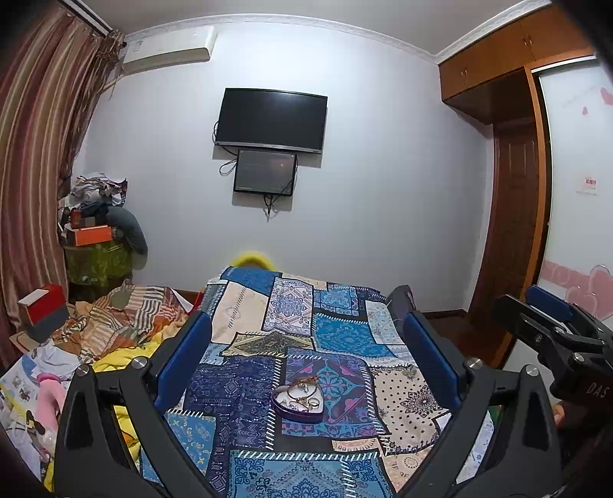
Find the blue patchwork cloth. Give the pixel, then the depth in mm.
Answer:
(245, 387), 398 mm

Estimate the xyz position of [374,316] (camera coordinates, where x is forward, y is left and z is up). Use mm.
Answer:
(925, -280, -289)

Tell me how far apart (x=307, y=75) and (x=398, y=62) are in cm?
86.5

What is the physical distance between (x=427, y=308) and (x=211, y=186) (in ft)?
6.994

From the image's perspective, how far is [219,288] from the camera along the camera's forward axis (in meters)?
0.819

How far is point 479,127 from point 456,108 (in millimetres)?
351

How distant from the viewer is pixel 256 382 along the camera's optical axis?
1.380 feet

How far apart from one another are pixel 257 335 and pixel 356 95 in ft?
5.713

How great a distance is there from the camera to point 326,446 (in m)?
0.285

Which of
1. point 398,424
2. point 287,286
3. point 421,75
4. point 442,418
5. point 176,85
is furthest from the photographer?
point 421,75

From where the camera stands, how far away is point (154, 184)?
145.0 cm

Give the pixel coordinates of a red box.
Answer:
[44, 307]

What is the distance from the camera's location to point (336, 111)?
5.004 ft

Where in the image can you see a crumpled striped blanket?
(126, 318)

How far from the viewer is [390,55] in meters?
1.452

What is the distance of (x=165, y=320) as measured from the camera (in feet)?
2.867

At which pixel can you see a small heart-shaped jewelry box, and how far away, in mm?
[297, 400], 371 mm

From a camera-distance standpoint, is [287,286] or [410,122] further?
[410,122]

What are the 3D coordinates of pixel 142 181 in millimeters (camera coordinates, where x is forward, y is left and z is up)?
(1426, 1256, 499)

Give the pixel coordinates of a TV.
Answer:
(270, 119)

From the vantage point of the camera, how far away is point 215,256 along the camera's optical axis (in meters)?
1.628
